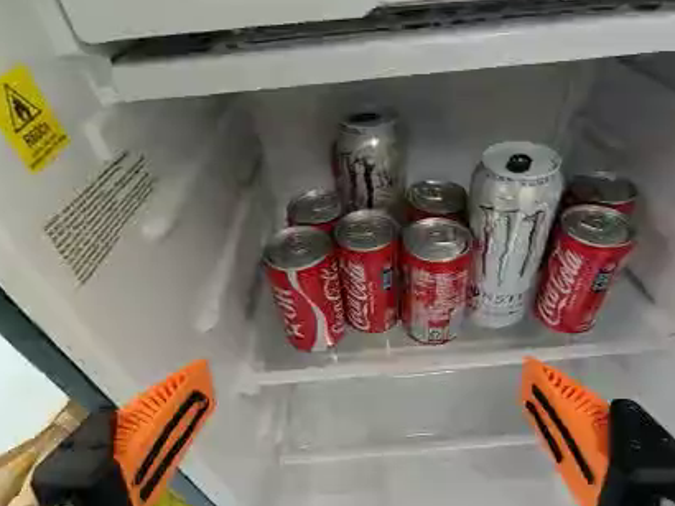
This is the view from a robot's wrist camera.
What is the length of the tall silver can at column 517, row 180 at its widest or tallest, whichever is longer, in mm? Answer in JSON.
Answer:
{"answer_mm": 151}
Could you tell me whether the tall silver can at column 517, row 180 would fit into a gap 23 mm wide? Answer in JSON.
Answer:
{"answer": false}
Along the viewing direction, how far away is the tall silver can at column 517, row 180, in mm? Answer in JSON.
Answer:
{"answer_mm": 266}
